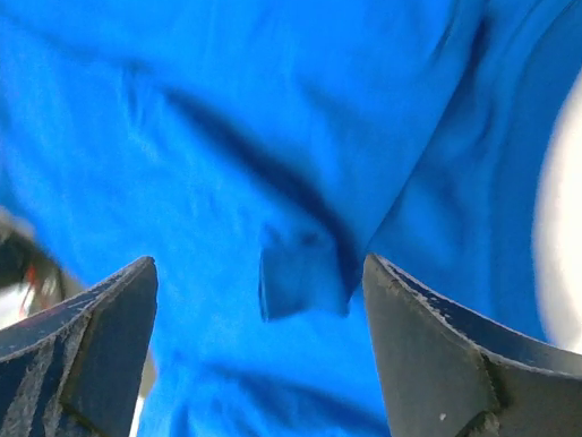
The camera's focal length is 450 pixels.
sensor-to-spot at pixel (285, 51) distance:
8.6 inches
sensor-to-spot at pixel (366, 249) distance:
8.8 inches
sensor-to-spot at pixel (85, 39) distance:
12.9 inches
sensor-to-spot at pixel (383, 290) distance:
4.9 inches
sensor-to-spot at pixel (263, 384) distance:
11.9 inches
